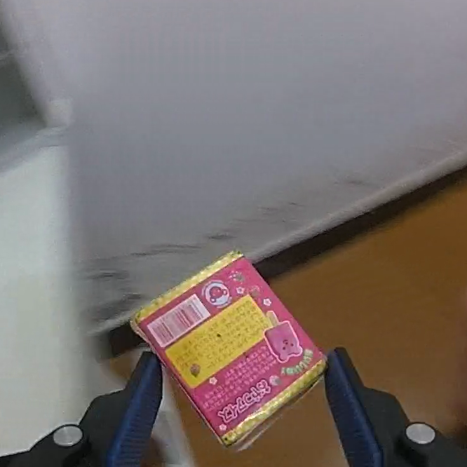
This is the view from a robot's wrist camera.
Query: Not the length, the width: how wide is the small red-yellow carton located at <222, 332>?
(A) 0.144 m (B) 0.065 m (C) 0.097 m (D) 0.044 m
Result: (D) 0.044 m
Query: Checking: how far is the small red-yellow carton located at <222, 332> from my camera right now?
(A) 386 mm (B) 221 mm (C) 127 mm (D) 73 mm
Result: (C) 127 mm
